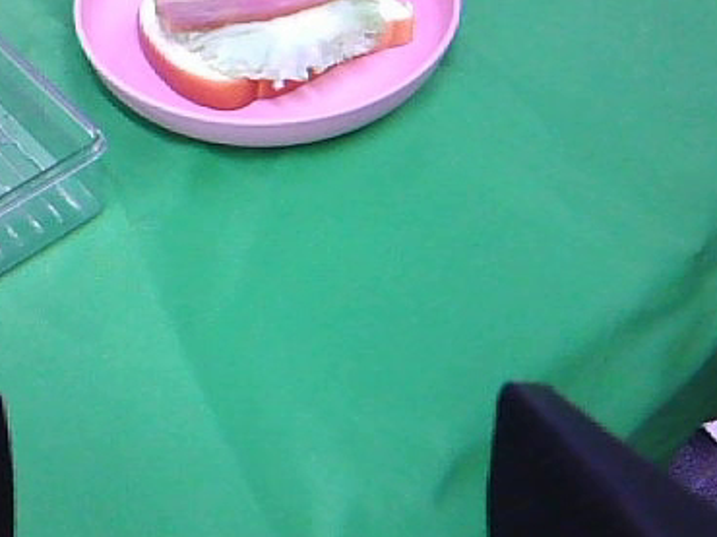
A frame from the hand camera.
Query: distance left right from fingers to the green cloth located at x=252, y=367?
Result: right: 0.006 metres
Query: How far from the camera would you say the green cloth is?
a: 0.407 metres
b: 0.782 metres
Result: a
